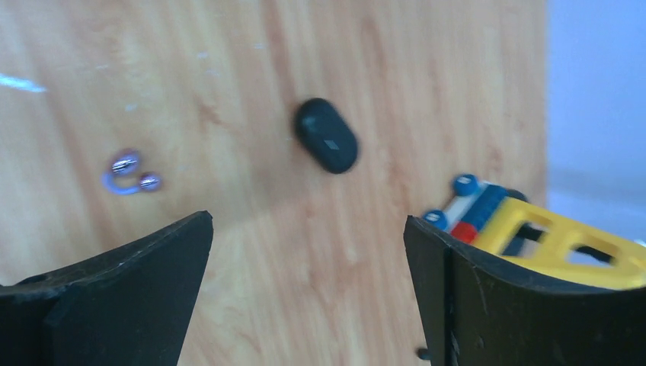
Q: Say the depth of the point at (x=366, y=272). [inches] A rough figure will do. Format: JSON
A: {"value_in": 13}
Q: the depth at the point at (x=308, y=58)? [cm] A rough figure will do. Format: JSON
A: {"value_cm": 25}
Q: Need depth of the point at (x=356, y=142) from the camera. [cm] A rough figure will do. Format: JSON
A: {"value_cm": 26}
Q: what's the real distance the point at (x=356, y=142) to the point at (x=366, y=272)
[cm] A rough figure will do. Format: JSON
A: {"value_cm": 13}
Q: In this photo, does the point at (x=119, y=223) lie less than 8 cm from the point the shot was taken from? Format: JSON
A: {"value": false}
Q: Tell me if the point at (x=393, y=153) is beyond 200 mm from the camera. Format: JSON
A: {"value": true}
